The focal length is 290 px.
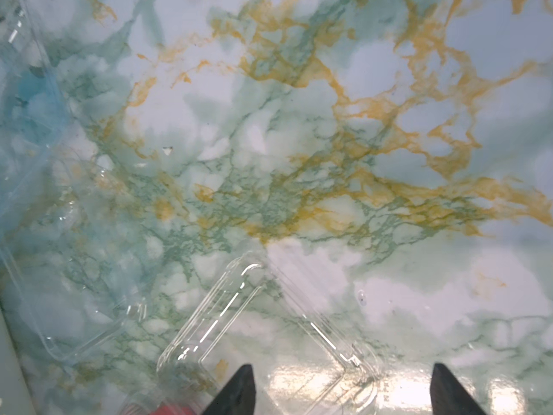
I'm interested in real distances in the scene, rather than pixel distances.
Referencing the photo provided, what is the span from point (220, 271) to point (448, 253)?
12.6 cm

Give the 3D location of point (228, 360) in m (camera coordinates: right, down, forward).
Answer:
(-0.028, 0.089, 0.183)

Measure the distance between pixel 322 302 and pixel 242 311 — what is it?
0.052 metres

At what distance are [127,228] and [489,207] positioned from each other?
21.2cm

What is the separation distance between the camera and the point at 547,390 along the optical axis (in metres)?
0.102

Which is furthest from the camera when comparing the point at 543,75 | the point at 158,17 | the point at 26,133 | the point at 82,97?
the point at 26,133

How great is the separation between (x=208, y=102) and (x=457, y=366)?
7.09 inches

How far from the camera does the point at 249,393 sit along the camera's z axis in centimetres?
9.1

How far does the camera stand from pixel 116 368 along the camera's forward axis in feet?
0.763

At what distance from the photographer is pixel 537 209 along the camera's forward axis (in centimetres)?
9.9

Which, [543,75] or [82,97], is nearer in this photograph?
[543,75]

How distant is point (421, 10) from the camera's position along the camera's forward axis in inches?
4.48

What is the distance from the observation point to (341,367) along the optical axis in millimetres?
147

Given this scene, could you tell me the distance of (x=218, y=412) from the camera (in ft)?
0.243

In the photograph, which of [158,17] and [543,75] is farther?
[158,17]

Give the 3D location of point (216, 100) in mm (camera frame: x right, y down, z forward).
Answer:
(-30, -54, 167)

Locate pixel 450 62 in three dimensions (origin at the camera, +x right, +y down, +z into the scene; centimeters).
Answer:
(7.3, -5.7, 11.0)

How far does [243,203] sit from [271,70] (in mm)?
66

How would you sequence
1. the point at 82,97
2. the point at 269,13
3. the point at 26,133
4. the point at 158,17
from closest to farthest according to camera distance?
the point at 269,13 < the point at 158,17 < the point at 82,97 < the point at 26,133

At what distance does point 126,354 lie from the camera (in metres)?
0.226

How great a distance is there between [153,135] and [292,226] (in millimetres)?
102

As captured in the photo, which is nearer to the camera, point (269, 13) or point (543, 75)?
point (543, 75)

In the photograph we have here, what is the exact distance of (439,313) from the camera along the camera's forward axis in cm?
12.1
